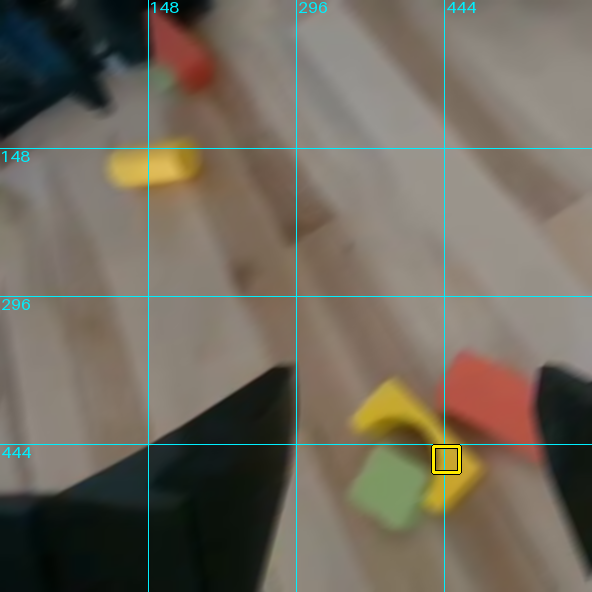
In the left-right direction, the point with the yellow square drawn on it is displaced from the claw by 3 centimetres right.
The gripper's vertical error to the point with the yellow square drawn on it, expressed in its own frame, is 10 centimetres down.
